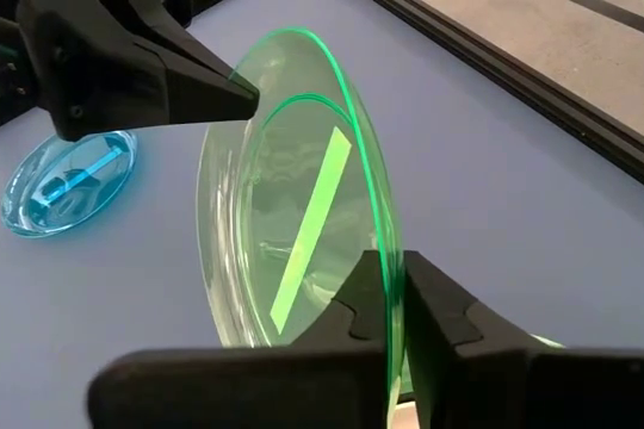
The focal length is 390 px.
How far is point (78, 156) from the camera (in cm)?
42.5
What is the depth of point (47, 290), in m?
0.345
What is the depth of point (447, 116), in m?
0.346
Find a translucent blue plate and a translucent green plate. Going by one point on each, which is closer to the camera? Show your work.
Translucent blue plate: pixel (72, 174), depth ≈ 41.2 cm
Translucent green plate: pixel (297, 206), depth ≈ 17.2 cm
Depths: 17.2 < 41.2
Closer: translucent green plate
